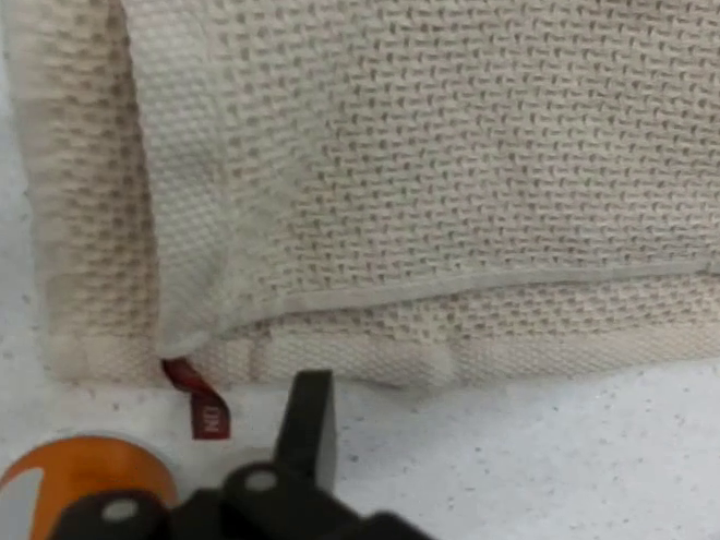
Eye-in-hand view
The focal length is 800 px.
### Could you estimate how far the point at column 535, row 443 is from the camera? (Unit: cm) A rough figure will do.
Depth: 30 centimetres.

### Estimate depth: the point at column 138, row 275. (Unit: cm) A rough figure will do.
The point at column 138, row 275 sits about 23 centimetres away.

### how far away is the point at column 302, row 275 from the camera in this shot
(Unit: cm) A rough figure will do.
Maybe 24 centimetres.

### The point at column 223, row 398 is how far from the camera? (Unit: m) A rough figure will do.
Estimated at 0.25 metres.

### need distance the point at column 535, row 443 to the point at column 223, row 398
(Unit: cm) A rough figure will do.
I'd say 13 centimetres.

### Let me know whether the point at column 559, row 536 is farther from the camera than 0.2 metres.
yes

